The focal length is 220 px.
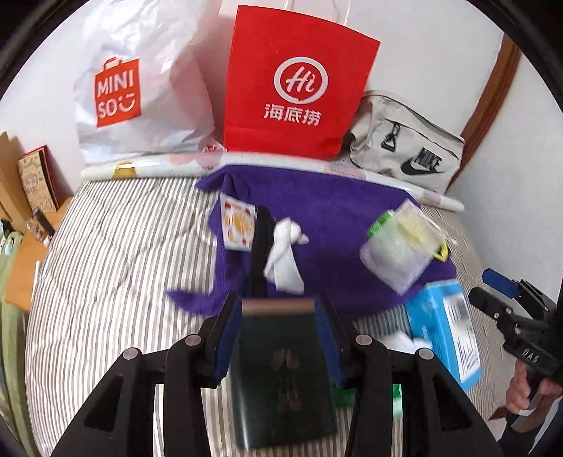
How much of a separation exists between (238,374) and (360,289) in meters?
0.183

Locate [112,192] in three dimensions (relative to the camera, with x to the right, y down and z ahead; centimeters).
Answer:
(-26.6, -8.3, 26.5)

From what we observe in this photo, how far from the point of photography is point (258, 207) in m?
0.286

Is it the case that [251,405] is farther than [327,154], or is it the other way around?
[327,154]

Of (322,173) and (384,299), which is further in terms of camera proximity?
(322,173)

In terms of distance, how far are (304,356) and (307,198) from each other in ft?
0.782

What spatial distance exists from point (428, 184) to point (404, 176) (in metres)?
0.082

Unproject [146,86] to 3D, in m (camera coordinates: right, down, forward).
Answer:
(-0.170, -0.204, 0.184)

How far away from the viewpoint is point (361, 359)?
2.72 inches

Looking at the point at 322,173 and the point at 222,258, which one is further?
the point at 322,173

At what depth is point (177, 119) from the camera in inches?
9.90

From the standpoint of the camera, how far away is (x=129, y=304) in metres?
0.191

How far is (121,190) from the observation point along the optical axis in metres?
0.272

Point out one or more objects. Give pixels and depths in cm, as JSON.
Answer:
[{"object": "patterned packet", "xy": [237, 226], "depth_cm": 23.8}, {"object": "crumpled white cloth", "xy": [285, 256], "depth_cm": 23.9}, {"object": "white bag", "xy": [140, 91], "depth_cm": 18.6}, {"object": "purple cloth", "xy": [334, 210], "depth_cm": 32.6}, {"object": "dark green booklet", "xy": [281, 379], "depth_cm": 13.3}, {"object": "red bag", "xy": [299, 84], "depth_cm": 26.9}]

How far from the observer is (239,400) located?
0.120 meters

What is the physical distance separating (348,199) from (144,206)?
12.62 inches

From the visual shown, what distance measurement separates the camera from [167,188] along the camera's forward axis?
11.59 inches

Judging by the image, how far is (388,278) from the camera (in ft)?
0.779
